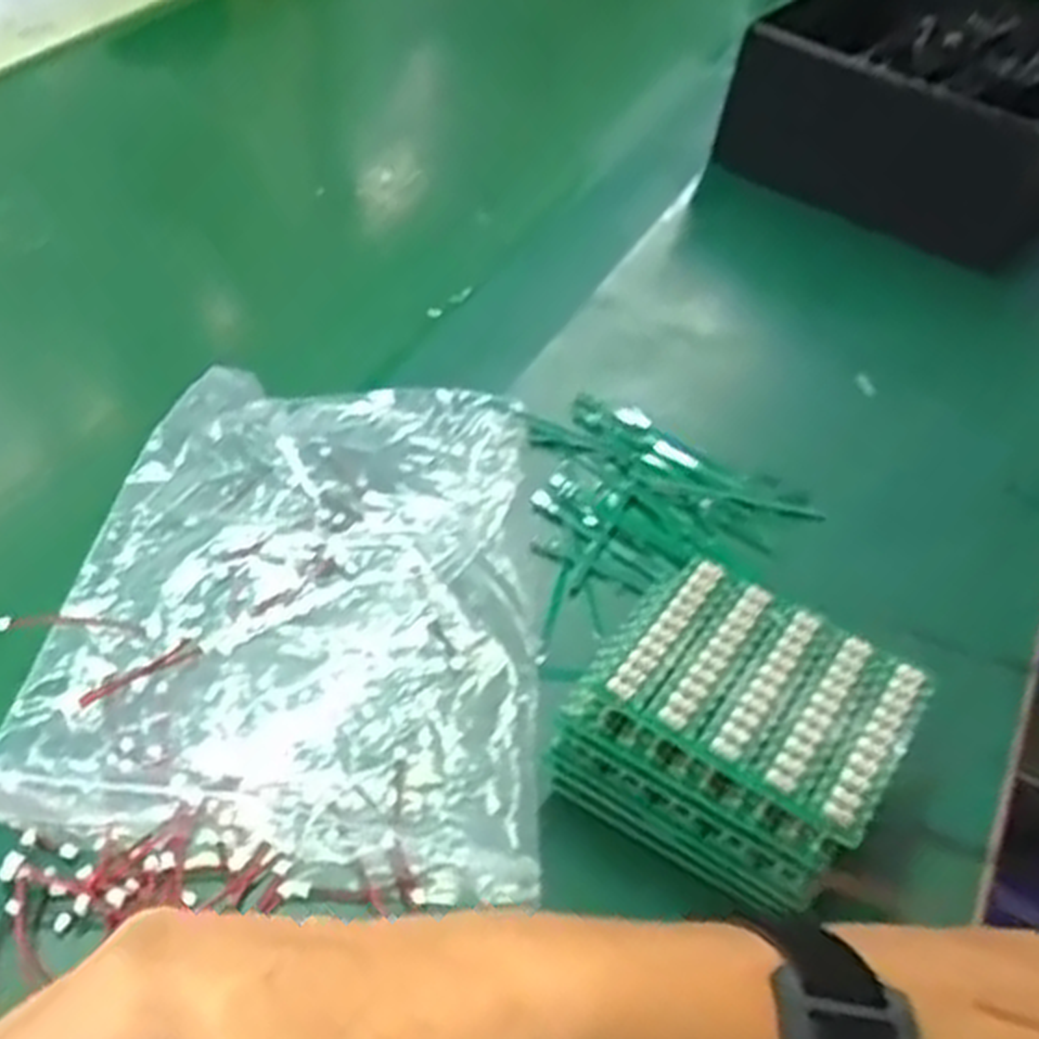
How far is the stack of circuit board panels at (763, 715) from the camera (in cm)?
39.6
